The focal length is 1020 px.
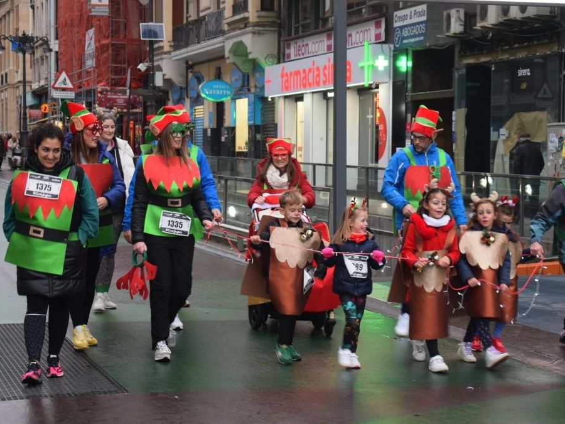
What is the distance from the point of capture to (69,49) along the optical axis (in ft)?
202

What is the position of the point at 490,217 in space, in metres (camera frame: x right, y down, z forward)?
(1.55, 0.04, 7.60)

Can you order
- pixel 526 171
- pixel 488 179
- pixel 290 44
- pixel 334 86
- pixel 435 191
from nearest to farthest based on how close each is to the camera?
pixel 435 191
pixel 334 86
pixel 488 179
pixel 526 171
pixel 290 44

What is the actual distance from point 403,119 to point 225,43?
10775mm

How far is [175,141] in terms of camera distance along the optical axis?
796 cm

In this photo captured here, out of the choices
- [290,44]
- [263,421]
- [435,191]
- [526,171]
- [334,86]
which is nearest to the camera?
[263,421]

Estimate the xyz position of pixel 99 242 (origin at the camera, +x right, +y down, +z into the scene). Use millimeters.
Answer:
(-1484, 250, 8346)

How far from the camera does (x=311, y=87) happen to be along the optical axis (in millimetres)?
31019

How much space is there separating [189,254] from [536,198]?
7.83m

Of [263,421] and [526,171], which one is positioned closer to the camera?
[263,421]

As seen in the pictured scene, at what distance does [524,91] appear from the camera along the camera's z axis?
21.2 meters

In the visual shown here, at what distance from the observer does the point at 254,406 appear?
6450 mm

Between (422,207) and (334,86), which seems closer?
(422,207)

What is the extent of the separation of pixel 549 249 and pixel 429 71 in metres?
11.9

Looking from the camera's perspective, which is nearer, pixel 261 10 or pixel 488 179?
pixel 488 179

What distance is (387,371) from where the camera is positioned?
7507 mm

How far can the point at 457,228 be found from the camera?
9.03 meters

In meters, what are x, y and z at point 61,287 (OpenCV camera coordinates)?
(-1.51, 0.51, 7.03)

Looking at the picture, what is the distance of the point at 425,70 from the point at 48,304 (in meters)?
19.6

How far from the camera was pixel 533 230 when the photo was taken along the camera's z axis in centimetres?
784

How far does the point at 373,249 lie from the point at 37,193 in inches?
95.3

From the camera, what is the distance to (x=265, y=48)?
33.8 metres

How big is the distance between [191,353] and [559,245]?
304cm
